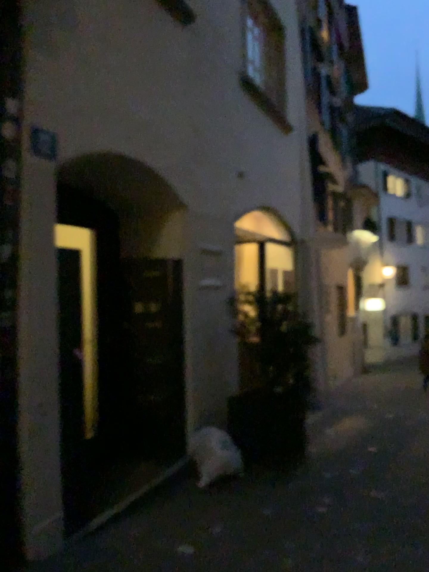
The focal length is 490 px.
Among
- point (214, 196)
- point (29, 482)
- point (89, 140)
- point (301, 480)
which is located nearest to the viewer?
point (29, 482)

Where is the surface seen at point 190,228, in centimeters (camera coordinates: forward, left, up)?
(424, 20, 45)

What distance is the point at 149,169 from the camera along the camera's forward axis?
12.0ft

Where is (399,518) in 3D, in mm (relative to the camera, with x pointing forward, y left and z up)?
(3252, -1235, -1581)

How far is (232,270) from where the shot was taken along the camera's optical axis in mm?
4723

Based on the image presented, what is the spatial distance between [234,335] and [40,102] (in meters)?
2.78

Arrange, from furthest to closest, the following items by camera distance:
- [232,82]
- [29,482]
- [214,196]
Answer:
[232,82], [214,196], [29,482]

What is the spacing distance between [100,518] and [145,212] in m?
2.41

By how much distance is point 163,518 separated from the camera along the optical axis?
3102mm

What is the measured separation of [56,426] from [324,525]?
5.80 feet

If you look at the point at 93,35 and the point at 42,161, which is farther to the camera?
the point at 93,35

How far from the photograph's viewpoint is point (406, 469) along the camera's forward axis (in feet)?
14.0

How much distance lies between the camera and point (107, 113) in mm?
3111

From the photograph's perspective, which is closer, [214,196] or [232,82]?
[214,196]

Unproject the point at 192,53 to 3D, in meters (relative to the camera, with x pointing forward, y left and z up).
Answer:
(4.19, 0.18, 1.93)

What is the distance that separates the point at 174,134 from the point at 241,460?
2.72 meters

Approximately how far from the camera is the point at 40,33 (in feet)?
8.62

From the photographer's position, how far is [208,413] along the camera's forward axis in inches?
173

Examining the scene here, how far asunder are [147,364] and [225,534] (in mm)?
1576

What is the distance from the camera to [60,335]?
2705mm

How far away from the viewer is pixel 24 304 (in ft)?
8.23

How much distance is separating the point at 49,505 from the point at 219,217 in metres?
2.87
